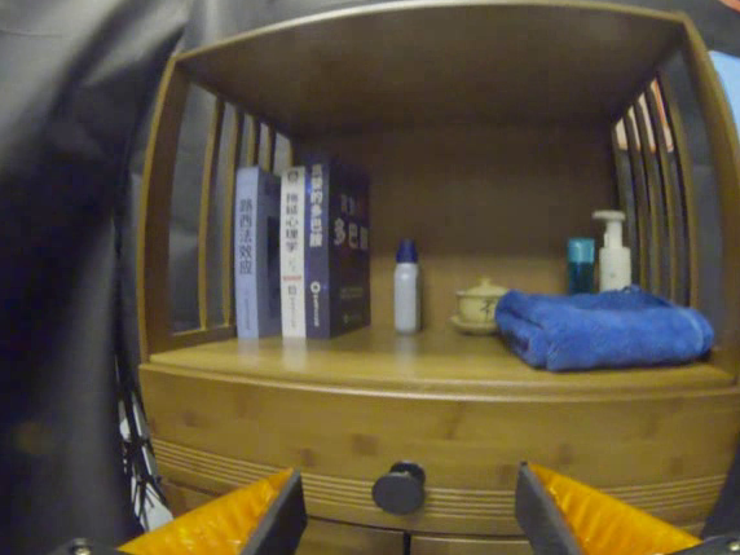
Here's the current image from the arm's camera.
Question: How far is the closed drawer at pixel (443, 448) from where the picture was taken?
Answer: I'd estimate 27.8 cm.

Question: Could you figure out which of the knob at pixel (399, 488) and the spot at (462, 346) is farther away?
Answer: Probably the spot at (462, 346).

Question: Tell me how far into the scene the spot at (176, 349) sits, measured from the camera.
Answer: Estimated at 41.1 cm.

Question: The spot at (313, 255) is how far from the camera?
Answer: It's about 52.8 cm away.

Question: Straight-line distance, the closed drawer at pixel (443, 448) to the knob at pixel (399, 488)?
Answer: approx 4.7 cm

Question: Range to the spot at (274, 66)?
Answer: Depth: 44.2 cm.

